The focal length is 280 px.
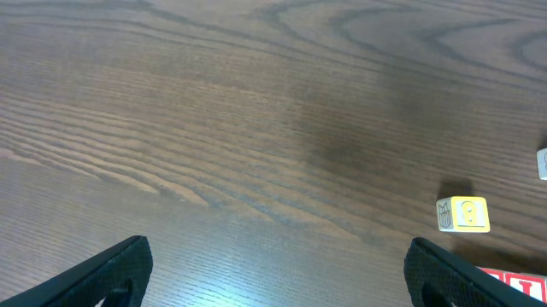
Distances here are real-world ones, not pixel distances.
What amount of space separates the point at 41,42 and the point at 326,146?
1.381ft

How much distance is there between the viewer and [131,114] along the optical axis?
33.8 cm

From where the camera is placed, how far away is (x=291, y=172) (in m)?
0.298

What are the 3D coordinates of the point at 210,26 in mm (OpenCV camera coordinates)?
(-85, -167, 363)

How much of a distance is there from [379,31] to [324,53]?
7.3 cm

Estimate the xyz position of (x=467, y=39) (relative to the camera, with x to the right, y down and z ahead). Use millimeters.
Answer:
(223, -133, 320)

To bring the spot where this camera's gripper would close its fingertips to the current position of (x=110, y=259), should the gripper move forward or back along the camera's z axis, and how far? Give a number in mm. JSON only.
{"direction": "back", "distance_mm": 20}

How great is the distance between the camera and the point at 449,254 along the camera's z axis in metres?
0.079

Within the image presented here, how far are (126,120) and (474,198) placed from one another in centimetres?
37.7

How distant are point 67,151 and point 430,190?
1.354 feet

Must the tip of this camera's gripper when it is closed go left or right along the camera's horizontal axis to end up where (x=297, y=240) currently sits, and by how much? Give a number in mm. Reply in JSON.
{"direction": "right", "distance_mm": 22}

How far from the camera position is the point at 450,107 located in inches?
11.78

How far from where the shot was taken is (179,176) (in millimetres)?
309

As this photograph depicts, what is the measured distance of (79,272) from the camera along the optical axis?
67mm

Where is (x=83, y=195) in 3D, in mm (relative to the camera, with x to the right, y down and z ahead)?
(-220, 48, 315)

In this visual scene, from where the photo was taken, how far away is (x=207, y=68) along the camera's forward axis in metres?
0.345

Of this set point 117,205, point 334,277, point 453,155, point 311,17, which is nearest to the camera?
point 334,277

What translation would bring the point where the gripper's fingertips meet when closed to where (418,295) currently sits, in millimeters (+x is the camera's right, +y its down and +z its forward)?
(46, 11, -8)

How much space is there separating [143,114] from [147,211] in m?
0.117

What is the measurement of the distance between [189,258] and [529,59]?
1.404 ft

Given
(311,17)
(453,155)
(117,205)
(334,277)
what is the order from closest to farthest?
(334,277)
(453,155)
(117,205)
(311,17)

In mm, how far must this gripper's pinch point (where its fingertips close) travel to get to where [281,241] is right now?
192

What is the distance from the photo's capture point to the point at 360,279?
0.263m

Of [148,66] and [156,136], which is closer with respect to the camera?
[156,136]

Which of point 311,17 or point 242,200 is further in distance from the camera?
point 311,17

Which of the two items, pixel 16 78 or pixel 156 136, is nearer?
pixel 156 136

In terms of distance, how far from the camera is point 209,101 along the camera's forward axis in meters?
0.332
